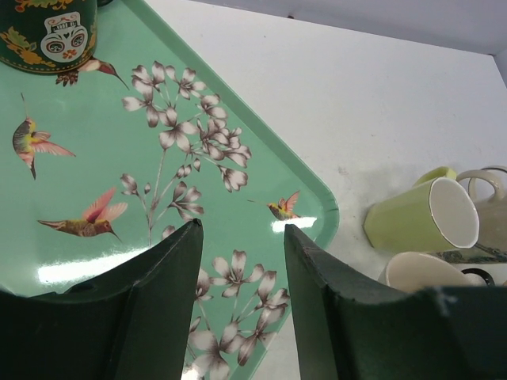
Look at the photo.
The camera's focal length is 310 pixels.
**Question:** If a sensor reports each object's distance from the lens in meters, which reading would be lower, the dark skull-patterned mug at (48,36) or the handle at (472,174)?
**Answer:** the dark skull-patterned mug

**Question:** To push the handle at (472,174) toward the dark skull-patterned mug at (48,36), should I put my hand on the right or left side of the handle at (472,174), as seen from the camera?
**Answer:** right

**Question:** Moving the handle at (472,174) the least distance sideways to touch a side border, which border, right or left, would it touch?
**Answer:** right

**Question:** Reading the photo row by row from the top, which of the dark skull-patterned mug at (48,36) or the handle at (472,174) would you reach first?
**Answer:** the dark skull-patterned mug

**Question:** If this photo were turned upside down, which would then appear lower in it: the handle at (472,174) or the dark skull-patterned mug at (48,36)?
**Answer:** the dark skull-patterned mug

